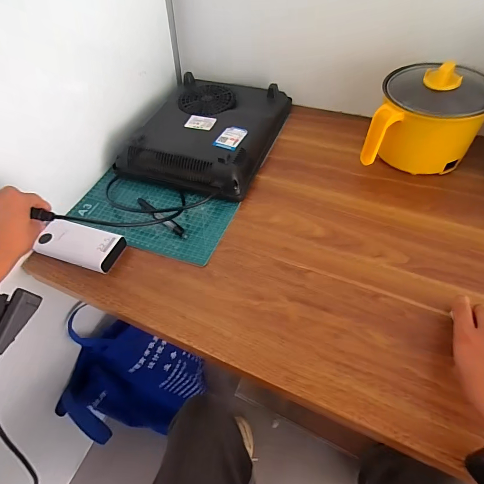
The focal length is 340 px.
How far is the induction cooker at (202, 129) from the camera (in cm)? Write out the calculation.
Endpoints: (113, 168), (291, 99)
Actual size ≈ 40.2 cm
Apparent size = sqrt((291 - 113)^2 + (168 - 99)^2) = 191 px
Distance from the camera = focal length * actual size / apparent size = 340 * 40.2 / 191 = 71.6 cm
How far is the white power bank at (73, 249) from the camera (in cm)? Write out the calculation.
Endpoints: (40, 234), (119, 256)
Actual size ≈ 13.5 cm
Apparent size = sqrt((119 - 40)^2 + (256 - 234)^2) = 82 px
Distance from the camera = focal length * actual size / apparent size = 340 * 13.5 / 82 = 56.0 cm
